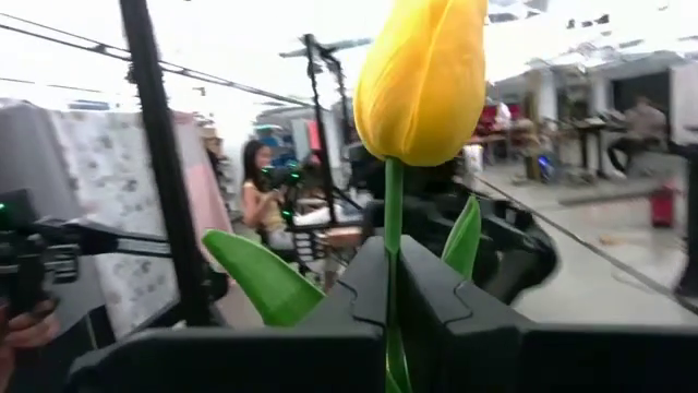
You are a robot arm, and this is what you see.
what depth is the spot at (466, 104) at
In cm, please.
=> Somewhere near 8.9 centimeters.
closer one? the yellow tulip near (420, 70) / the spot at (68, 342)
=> The yellow tulip near (420, 70) is nearer the lens.
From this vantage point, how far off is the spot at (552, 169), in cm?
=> The spot at (552, 169) sits about 565.6 centimeters away.
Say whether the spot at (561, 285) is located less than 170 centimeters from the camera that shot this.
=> no
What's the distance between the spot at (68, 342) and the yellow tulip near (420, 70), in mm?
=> Close to 2939 millimeters.
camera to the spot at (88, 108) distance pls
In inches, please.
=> The depth is 98.2 inches.
